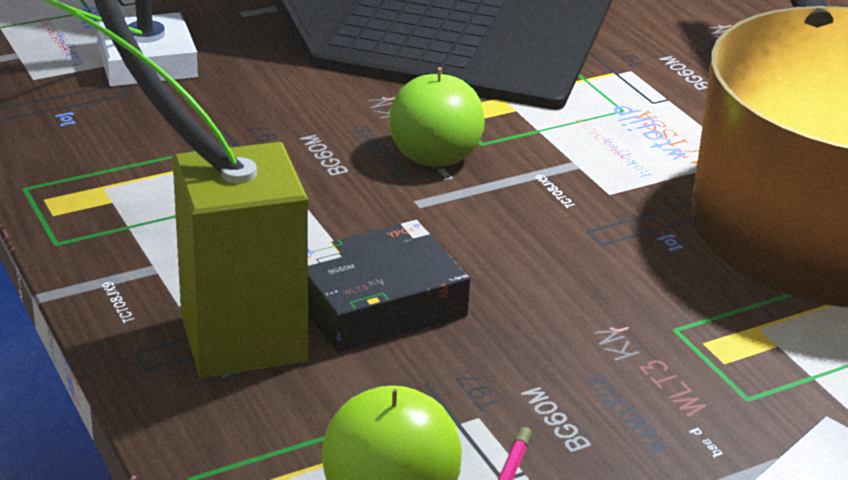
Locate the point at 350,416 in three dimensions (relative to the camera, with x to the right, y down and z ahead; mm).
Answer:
(-37, 89, 788)

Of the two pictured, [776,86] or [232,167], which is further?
[776,86]

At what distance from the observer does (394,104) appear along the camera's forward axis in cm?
108.8

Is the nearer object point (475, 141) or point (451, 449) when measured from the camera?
point (451, 449)

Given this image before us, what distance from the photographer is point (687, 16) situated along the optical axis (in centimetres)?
132.6

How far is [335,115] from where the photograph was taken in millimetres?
1161

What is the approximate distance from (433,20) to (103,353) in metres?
0.471

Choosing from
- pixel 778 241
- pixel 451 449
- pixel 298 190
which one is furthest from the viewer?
pixel 778 241

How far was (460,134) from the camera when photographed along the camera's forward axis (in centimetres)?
107.3

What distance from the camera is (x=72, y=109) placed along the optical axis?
1.152m

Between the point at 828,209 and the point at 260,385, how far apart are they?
35.8 centimetres

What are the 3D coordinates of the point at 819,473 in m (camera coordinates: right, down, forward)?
(0.182, 0.108, 0.722)

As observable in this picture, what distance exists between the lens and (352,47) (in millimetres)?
1224

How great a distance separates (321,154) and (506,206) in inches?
5.60

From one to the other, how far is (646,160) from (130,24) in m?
0.407

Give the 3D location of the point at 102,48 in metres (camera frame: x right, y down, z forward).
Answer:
(-0.246, -0.146, 1.197)

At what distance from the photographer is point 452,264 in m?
0.957

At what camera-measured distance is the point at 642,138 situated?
115.3 cm

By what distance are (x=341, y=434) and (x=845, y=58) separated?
0.515 meters

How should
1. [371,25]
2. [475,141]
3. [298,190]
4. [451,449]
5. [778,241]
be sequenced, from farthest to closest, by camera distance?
[371,25] → [475,141] → [778,241] → [298,190] → [451,449]

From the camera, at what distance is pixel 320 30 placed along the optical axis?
1235 mm

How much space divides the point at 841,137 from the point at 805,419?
1.014ft

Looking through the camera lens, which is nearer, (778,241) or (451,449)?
(451,449)
